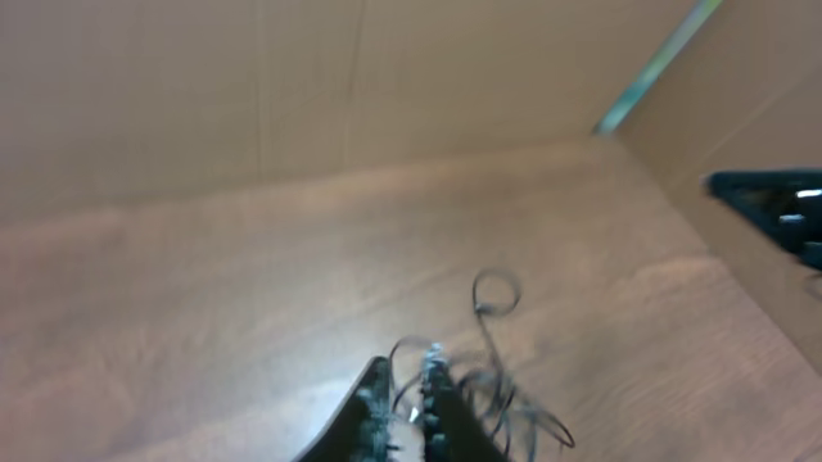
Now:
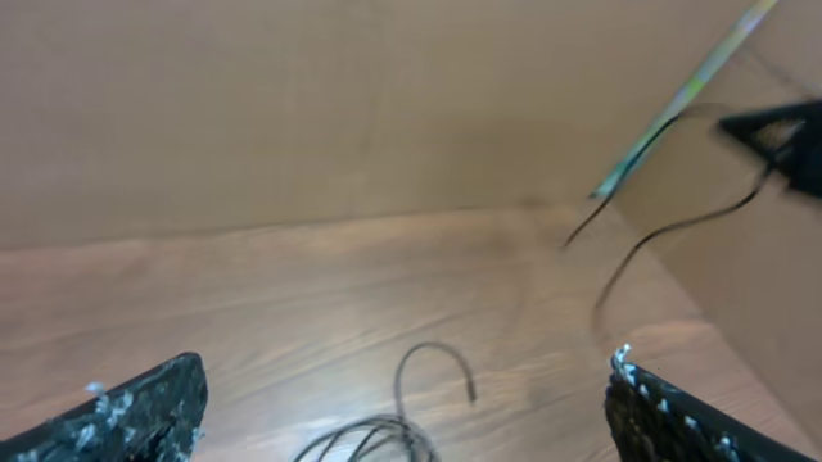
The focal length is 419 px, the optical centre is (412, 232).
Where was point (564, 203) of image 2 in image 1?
[566, 140]
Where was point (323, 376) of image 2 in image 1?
[323, 341]
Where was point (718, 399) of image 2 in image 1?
[724, 335]
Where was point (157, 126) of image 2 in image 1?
[109, 82]
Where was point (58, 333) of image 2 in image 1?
[38, 316]
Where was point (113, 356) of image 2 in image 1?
[101, 336]
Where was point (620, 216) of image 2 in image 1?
[627, 151]
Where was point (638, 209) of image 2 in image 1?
[645, 142]
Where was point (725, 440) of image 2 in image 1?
on the gripper
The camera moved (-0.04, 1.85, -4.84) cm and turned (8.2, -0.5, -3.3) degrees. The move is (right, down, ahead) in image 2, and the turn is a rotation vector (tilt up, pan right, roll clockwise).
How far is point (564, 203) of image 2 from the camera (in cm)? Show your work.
Match in image 1: (566, 140)
Lens distortion: small
Corrected for the turn = (566, 140) rotated by (-8.2, 0.5, 3.3) degrees = (570, 210)
Disparity in y = 210 - 203 = 7 px, too small to triangulate
Depth ≈ 110.7 cm
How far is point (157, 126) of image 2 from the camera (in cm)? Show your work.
Match in image 1: (109, 82)
Lens distortion: small
Corrected for the turn = (109, 82) rotated by (-8.2, 0.5, 3.3) degrees = (134, 131)
Disparity in x = 134 - 157 = -23 px
Pixels from centre = 134 - 412 = -278 px
Depth = (focal length * move right - pixels from centre * move ahead) / disparity = (419 * (-0.04) - (-278) * (-4.84)) / (-23) = (-16.76 - 1345.52) / (-23) = -1362.28 / (-23) = 59.2 cm
